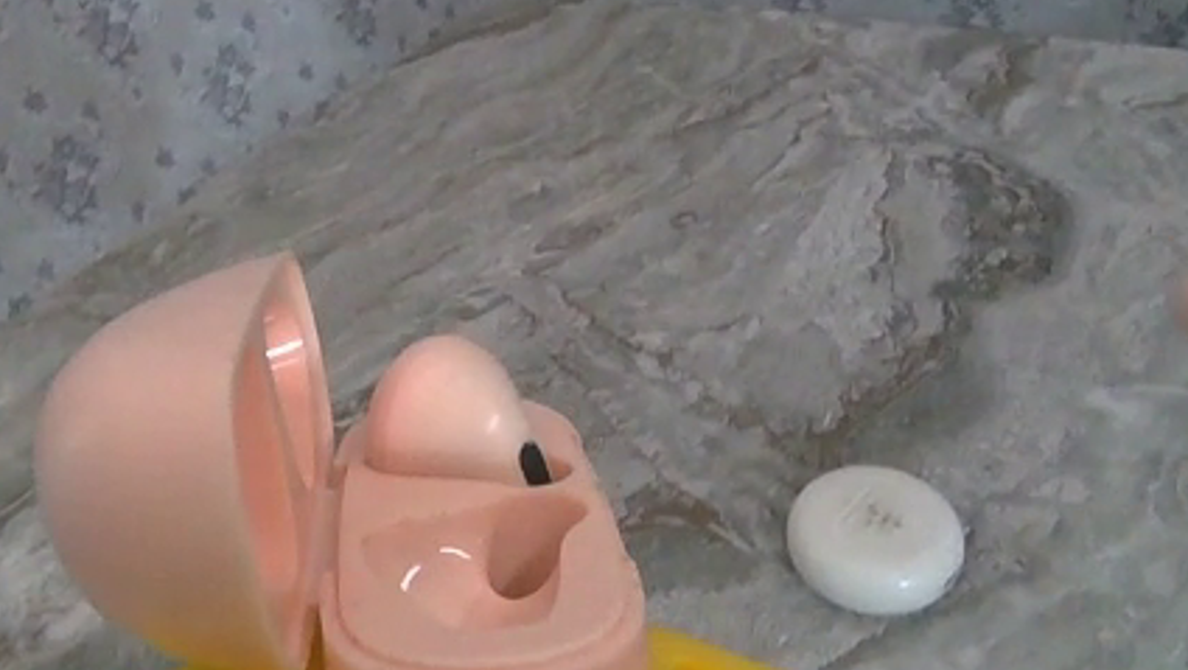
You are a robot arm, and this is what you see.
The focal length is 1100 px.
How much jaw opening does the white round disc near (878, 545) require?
About 48 mm.
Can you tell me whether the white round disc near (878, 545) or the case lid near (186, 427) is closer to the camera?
Should be the case lid.
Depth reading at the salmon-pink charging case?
72 mm, roughly.
